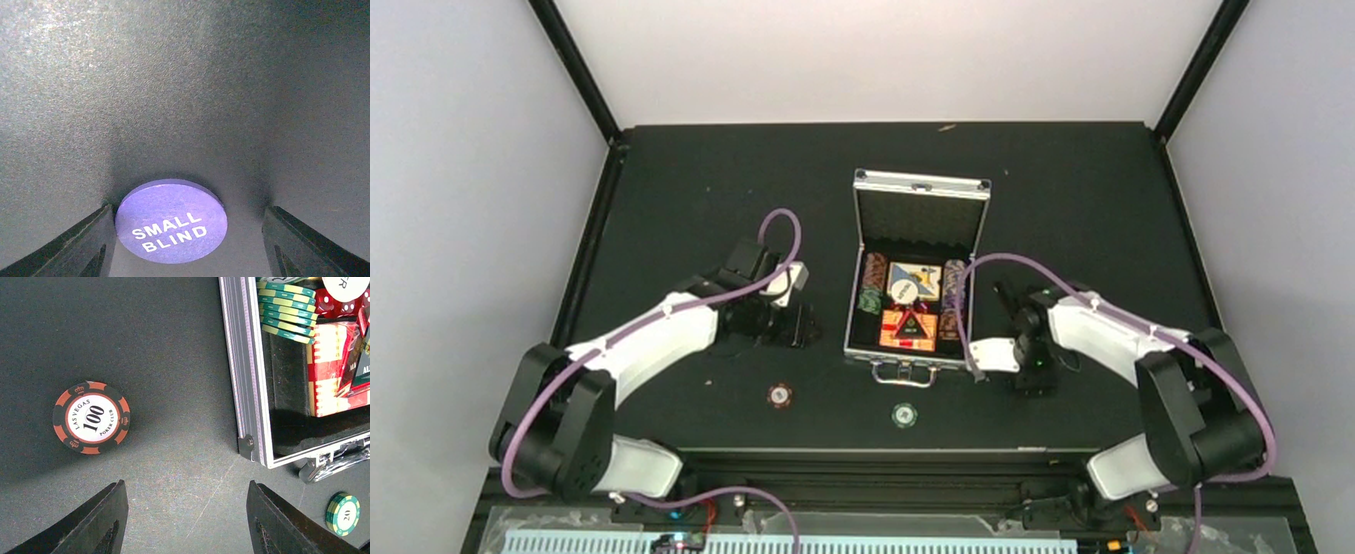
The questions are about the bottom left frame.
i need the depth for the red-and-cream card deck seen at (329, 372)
roughly 16.3 centimetres

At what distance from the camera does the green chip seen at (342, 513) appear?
roughly 21.2 centimetres

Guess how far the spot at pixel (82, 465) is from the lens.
roughly 13.0 centimetres

